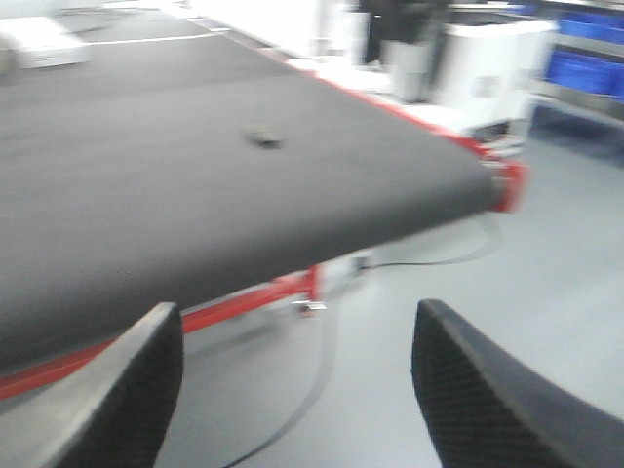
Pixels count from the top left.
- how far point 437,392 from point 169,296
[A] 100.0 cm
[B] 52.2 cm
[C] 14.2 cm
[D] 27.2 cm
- [B]
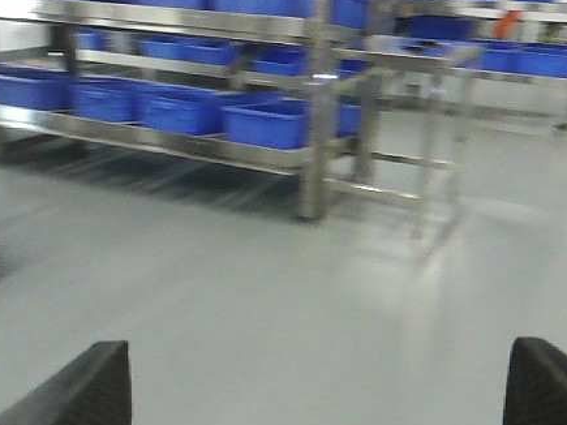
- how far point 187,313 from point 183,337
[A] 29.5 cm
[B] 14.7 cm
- [B]
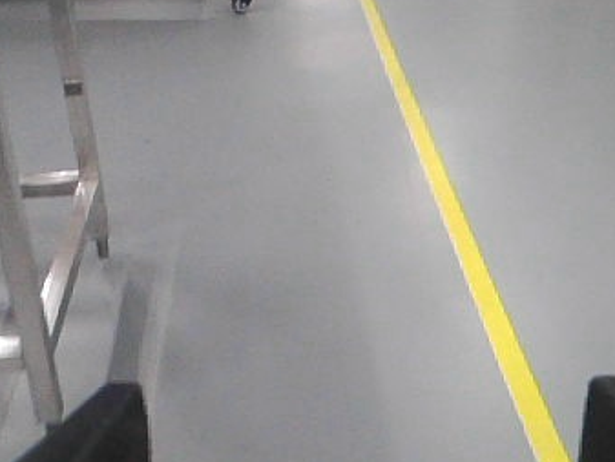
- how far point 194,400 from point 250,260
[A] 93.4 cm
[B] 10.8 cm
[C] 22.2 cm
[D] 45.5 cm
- [D]
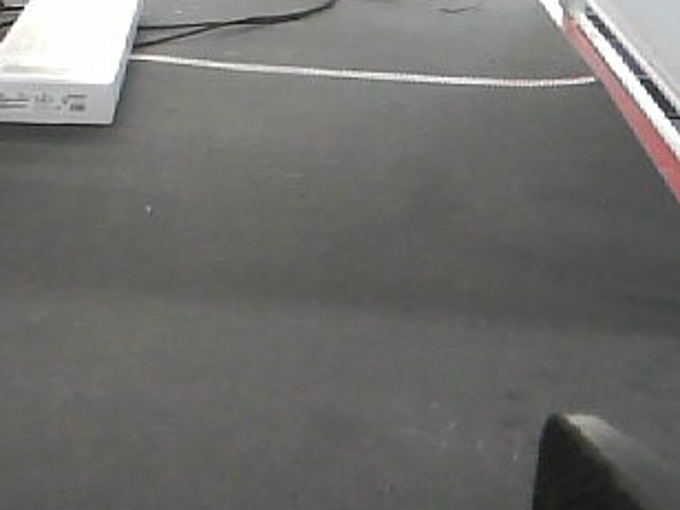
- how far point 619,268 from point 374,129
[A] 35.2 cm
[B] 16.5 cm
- [A]
